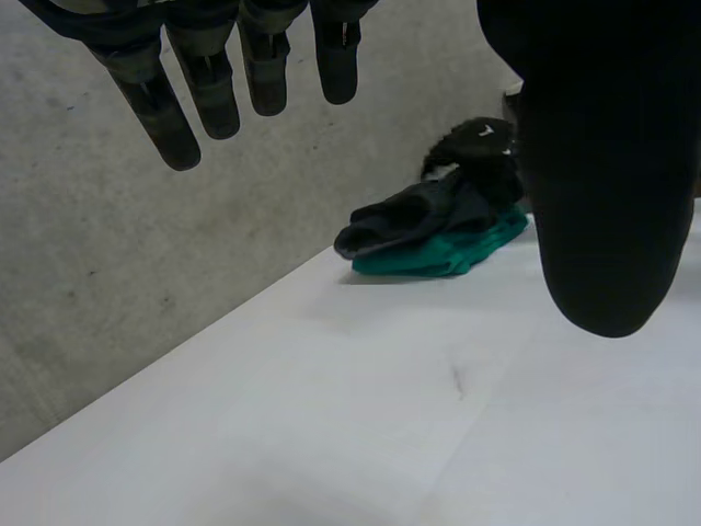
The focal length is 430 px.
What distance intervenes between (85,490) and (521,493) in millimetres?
405

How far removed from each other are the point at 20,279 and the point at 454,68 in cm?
125.5

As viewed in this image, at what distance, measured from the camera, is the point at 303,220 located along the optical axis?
0.910 m

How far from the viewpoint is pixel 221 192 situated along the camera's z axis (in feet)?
2.542

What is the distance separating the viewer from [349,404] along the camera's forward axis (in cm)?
40.1

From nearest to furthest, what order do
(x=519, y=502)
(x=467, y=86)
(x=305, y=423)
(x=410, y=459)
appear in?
(x=519, y=502), (x=410, y=459), (x=305, y=423), (x=467, y=86)

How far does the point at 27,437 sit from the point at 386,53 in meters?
1.079

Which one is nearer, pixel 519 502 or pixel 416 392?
pixel 519 502

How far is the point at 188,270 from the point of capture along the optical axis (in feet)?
2.396

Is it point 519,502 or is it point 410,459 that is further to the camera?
point 410,459

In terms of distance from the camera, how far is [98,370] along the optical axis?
63.0 centimetres

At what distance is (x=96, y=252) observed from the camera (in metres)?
0.630

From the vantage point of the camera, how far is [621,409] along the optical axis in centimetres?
29.6

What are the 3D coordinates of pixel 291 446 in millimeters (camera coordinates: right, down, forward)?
(-52, 157, 374)

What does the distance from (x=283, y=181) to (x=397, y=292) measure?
0.399 metres

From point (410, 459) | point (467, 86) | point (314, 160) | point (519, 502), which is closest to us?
point (519, 502)

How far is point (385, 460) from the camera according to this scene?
1.063 ft

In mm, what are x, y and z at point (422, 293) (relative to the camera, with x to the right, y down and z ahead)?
(93, 35, 569)

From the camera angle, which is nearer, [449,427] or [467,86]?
[449,427]

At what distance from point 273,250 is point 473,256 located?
1.387 ft

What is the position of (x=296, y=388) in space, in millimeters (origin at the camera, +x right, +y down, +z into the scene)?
(-59, 130, 457)

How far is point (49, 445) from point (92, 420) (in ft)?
0.172

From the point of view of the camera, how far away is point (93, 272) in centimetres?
62.6
